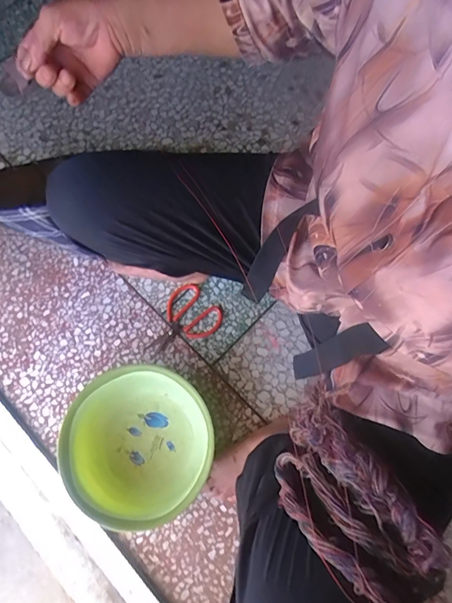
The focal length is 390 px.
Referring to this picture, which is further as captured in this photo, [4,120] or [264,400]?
[4,120]

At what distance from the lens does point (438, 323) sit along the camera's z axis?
261 millimetres

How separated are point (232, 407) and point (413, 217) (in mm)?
610

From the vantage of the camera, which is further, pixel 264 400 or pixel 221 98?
pixel 221 98

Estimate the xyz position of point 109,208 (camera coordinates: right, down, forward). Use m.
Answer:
(-0.128, -0.102, 0.431)

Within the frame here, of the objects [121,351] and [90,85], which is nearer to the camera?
[90,85]

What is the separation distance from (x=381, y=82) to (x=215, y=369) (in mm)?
641

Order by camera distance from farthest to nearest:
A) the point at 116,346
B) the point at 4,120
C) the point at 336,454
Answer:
1. the point at 4,120
2. the point at 116,346
3. the point at 336,454

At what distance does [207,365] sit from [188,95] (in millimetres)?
708

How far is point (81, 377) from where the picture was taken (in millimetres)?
818

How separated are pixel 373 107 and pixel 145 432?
70.3 centimetres

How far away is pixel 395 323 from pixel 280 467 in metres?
0.215

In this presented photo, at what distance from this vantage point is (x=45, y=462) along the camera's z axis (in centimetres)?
76.3

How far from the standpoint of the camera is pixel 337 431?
0.387 meters

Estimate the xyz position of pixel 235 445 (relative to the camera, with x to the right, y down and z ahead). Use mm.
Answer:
(19, 275, 748)

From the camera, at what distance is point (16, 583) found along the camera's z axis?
0.724 meters

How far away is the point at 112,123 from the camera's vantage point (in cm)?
100.4

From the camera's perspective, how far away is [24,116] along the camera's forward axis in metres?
1.014

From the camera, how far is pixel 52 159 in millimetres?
952

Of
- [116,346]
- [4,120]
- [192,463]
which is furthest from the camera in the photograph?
[4,120]

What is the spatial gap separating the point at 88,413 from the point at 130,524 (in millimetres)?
234

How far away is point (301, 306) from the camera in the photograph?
1.498 feet

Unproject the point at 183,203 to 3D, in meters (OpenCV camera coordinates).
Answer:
(-0.051, -0.116, 0.465)
